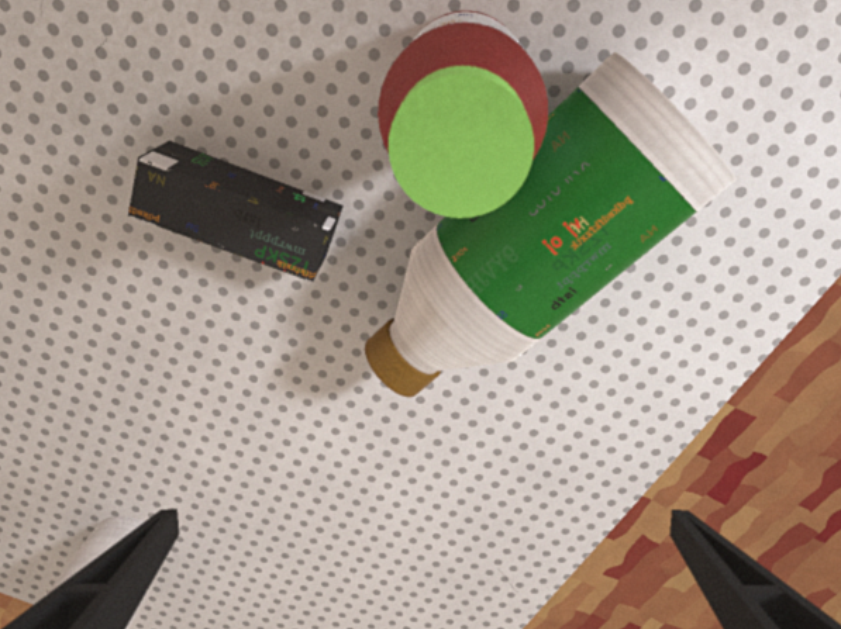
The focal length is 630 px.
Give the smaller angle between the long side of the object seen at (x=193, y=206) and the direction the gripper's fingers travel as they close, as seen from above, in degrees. 21
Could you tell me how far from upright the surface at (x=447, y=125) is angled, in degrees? 90
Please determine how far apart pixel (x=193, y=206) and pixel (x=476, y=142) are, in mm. 142
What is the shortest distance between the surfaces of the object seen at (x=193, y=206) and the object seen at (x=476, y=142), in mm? 49
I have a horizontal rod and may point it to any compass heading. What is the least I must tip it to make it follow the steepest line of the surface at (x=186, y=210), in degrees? 0
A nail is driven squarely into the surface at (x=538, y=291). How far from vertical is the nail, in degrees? 9
